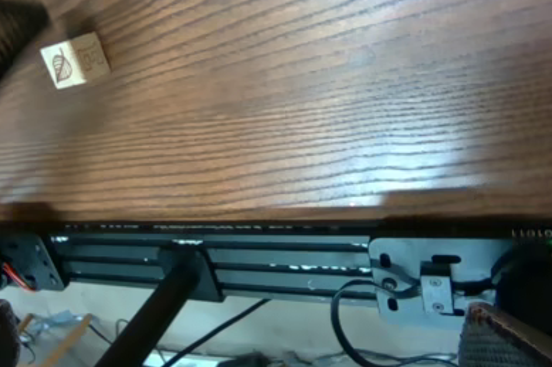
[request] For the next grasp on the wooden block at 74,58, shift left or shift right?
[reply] left
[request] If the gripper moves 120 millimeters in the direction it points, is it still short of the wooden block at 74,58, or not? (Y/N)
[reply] Y
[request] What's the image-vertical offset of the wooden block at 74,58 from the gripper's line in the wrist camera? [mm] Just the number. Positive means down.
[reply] -2
